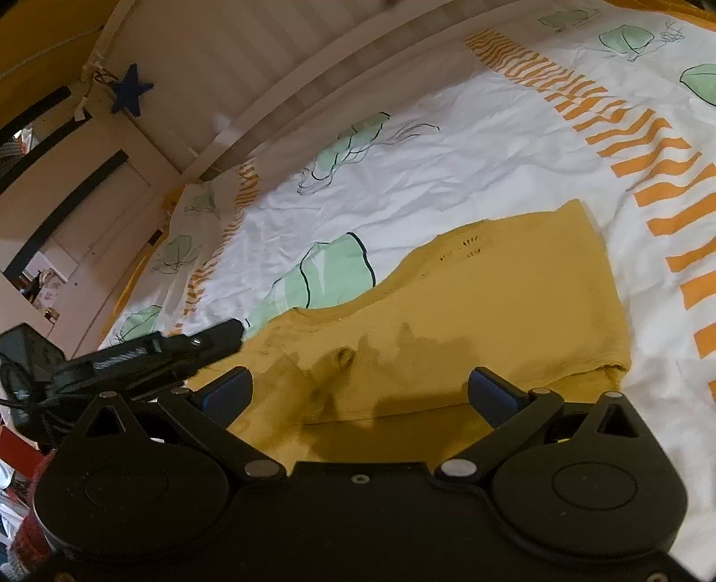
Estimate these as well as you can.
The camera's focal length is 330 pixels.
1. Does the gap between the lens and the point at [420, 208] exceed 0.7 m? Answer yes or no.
No.
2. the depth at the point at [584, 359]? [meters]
0.146 m.
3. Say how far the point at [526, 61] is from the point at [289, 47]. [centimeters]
72.4 cm.
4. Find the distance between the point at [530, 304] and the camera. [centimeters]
18.8 cm.
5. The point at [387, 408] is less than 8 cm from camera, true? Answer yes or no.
No.
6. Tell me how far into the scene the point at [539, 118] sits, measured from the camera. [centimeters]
29.6 cm.
